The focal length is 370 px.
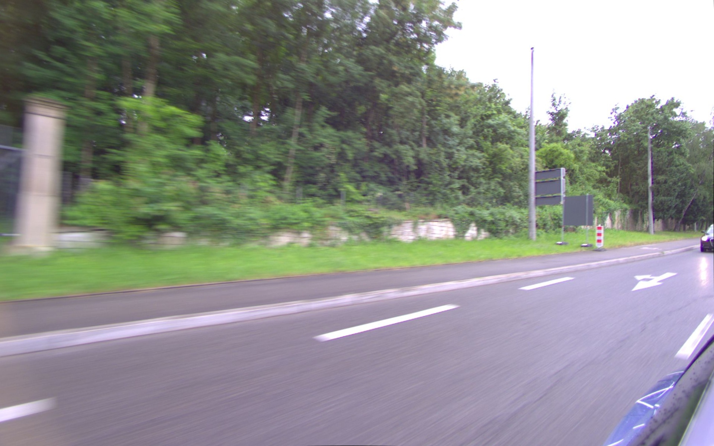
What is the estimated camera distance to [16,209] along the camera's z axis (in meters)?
8.70

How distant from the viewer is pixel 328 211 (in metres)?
14.3

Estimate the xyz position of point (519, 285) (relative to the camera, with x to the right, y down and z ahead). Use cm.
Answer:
(406, 157, 895)

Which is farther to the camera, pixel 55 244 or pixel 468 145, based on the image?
pixel 468 145

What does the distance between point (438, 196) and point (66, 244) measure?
16.6 meters

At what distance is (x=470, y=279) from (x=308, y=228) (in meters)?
6.51

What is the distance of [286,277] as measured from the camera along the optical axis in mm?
8634

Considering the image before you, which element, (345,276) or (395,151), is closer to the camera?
(345,276)

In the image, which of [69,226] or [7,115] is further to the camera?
[7,115]

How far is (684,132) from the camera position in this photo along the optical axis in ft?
143

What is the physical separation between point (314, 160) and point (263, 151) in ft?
7.92

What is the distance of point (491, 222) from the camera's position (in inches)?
858

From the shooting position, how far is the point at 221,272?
8.27m

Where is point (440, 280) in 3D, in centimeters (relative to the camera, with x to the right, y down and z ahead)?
(212, 141, 883)

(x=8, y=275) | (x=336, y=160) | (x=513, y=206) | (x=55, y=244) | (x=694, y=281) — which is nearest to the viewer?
(x=8, y=275)

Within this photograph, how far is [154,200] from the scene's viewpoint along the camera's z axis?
33.5ft

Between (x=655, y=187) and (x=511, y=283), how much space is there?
4154cm

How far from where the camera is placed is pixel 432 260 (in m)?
12.0

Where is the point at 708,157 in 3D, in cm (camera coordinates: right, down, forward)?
(4763, -792, 4932)

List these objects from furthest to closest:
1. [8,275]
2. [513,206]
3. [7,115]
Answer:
[513,206] > [7,115] > [8,275]

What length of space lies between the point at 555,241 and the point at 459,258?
1146 cm

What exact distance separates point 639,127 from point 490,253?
41621mm

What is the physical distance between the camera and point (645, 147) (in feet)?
156
